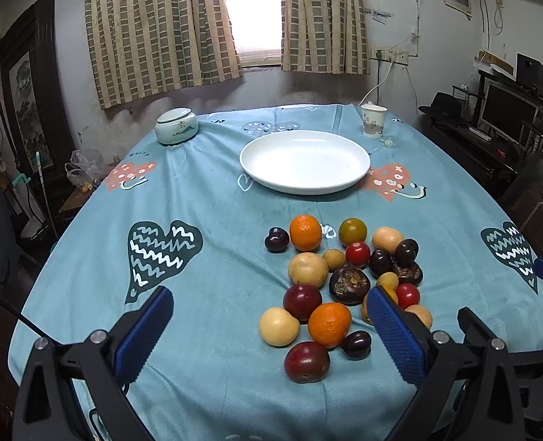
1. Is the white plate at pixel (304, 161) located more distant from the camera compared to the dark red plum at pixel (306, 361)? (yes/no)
yes
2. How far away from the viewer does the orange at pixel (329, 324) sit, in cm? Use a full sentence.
Along the camera's viewing axis, the orange at pixel (329, 324) is 19.1 cm out.
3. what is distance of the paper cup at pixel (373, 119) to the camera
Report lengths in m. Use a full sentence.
Seen from the camera, the paper cup at pixel (373, 119) lies at a depth of 0.539 m.
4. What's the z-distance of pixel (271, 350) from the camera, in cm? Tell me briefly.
In camera coordinates, pixel (271, 350) has a depth of 20.8 cm.
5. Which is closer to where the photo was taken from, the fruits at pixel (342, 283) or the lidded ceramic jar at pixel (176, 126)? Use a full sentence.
When the fruits at pixel (342, 283) and the lidded ceramic jar at pixel (176, 126) are compared by distance to the camera, the closer is the fruits.
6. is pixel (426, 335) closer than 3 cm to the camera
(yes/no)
no
